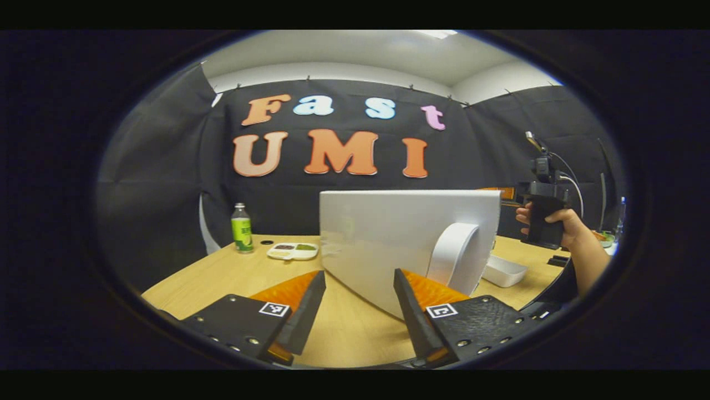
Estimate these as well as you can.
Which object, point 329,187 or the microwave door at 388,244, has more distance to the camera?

Point 329,187.

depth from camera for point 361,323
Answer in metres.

Around 0.217 metres.

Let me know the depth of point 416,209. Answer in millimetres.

Around 184 millimetres.

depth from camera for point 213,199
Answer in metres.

Around 0.781 metres.

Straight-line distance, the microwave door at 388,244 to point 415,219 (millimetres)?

Around 59 millimetres.

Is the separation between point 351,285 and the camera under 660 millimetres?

Yes.

